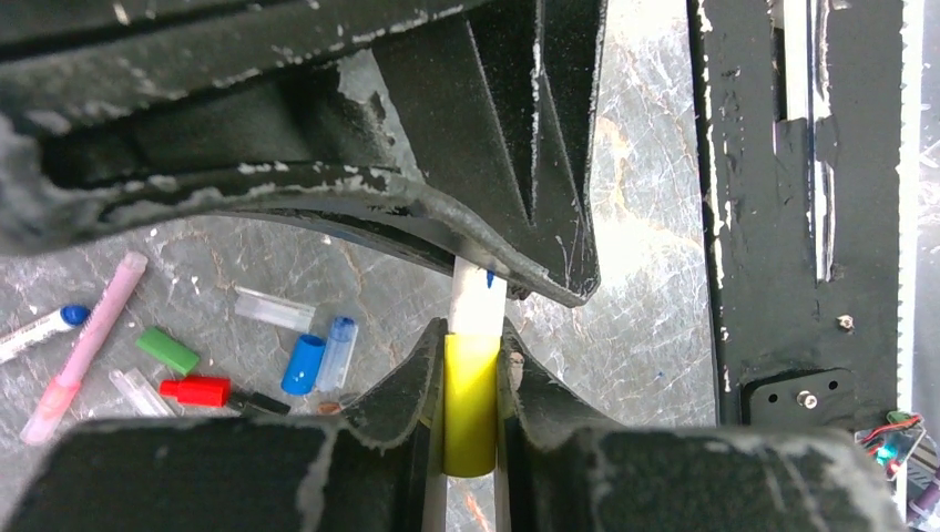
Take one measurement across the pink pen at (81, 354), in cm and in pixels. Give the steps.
True size ≈ 12.2 cm
Edges: (30, 444), (140, 254)
Size in pixels = √((140 − 30)² + (444 − 254)²) = 220 px
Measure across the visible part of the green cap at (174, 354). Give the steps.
True size ≈ 3.1 cm
Edges: (142, 334), (193, 367)
Size in pixels = √((193 − 142)² + (367 − 334)²) = 61 px
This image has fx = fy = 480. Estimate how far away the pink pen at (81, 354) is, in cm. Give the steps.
Distance = focal length × true size ÷ size in pixels = 480 × 12.2 ÷ 220 = 26.6 cm
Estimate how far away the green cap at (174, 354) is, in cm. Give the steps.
Distance = focal length × true size ÷ size in pixels = 480 × 3.1 ÷ 61 = 24.4 cm
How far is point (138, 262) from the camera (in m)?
0.248
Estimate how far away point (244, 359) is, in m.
0.268
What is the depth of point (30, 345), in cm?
24.5
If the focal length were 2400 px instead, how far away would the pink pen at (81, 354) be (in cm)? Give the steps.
Distance = focal length × true size ÷ size in pixels = 2400 × 12.2 ÷ 220 = 133.1 cm
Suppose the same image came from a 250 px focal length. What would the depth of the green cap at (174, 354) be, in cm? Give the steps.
Distance = focal length × true size ÷ size in pixels = 250 × 3.1 ÷ 61 = 12.7 cm
